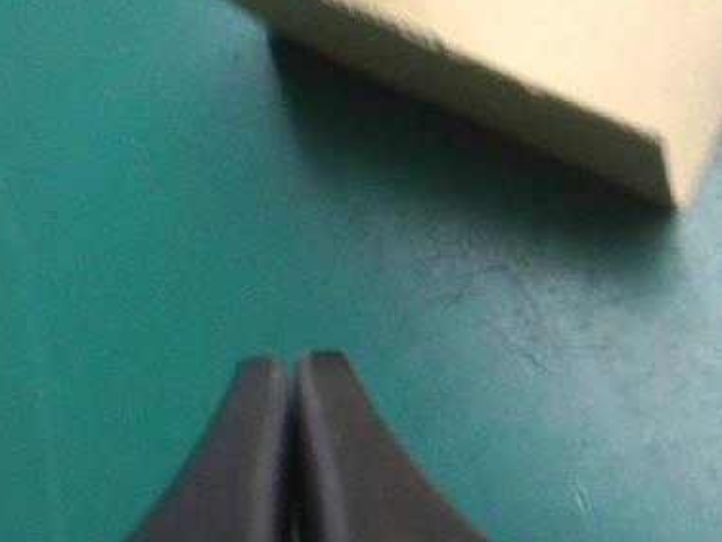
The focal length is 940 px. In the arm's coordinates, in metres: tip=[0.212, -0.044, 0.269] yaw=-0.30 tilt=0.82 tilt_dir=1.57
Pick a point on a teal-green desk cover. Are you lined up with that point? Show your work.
Teal-green desk cover: pixel (4, 184)
Going straight down, the gripper lands at: (492, 516)
Error right in the image ≈ -0.202 m
Error up in the image ≈ 0.151 m
Image right, in the arm's axes = (cos(yaw), sin(yaw)) = (cos(-0.30), sin(-0.30)) = (0.955, -0.296)
Image up, in the arm's axes = (-sin(yaw), cos(yaw)) = (0.296, 0.955)
Move = error right × image right + error up × image up = -0.202 × (0.955, -0.296) + 0.151 × (0.296, 0.955) = (-0.148, 0.204) m
Target = tip + move = (0.212, -0.044) + (-0.148, 0.204) = (0.064, 0.160) m
Distance to move = √((-0.148)² + 0.204²) = 0.252 m
Lined up (within 0.02 m)? 0.252 ≥ 0.02, so no
